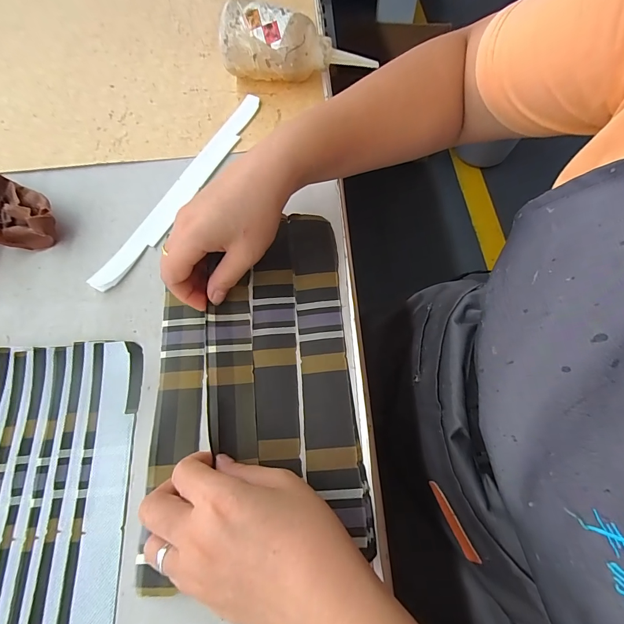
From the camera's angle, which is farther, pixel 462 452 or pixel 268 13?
pixel 268 13

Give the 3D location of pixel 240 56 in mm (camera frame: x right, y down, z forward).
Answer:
(-74, -265, 359)

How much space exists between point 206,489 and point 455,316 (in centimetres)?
27.9

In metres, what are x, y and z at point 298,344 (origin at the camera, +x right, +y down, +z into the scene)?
(-0.011, 0.026, 0.273)

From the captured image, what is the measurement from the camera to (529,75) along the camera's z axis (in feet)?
0.72

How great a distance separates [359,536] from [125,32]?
1.985ft

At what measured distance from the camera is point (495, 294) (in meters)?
0.23

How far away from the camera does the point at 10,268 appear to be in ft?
1.02

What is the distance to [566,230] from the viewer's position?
18.7cm

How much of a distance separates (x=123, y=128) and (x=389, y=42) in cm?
112.8

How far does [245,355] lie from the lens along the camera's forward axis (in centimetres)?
27.2

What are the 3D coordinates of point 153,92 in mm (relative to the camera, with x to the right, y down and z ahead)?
(-183, -252, 398)

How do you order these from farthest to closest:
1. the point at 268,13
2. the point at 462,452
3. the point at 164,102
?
the point at 164,102, the point at 268,13, the point at 462,452

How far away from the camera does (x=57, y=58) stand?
42.7cm

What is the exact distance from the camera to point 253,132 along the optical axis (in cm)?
36.6

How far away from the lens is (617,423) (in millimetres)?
147

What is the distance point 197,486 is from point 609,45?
0.32m

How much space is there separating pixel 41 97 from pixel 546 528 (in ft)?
2.00

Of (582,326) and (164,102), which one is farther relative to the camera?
(164,102)

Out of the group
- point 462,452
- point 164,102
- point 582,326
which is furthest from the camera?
point 164,102

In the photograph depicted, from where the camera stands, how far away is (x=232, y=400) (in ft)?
0.84

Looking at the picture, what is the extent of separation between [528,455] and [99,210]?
404mm

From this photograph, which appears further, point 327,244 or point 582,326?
point 327,244
